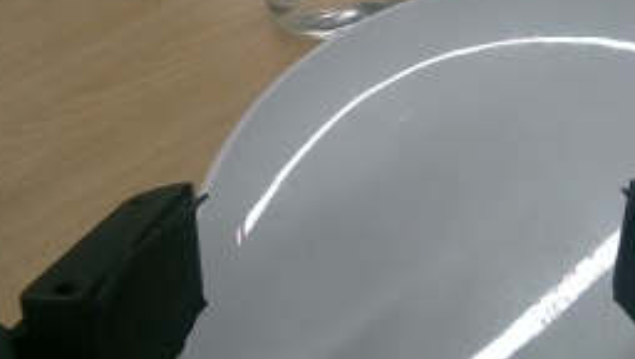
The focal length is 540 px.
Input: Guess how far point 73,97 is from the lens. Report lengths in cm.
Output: Looking through the camera, point 73,97 is about 24.7 cm away.
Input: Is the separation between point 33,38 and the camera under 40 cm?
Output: Yes.
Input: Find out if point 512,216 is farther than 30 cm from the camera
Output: No.
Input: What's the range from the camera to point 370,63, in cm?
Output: Relative to the camera, point 370,63 sits at a depth of 18.9 cm.
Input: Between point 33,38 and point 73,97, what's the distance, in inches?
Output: distance from point 33,38 to point 73,97 is roughly 2.7 in
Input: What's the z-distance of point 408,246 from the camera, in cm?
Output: Along the camera's viewing axis, point 408,246 is 15.2 cm out.
